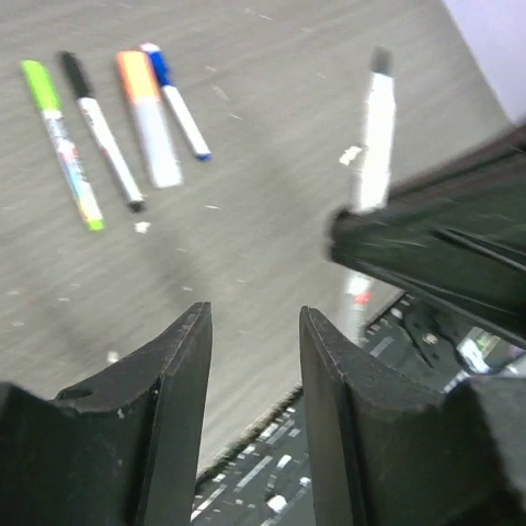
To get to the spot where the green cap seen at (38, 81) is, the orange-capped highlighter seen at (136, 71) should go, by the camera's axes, 69 mm left, 19 mm down and 25 mm back.
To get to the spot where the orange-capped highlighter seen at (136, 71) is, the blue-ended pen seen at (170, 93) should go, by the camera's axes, 24 mm left, 11 mm up and 20 mm back.
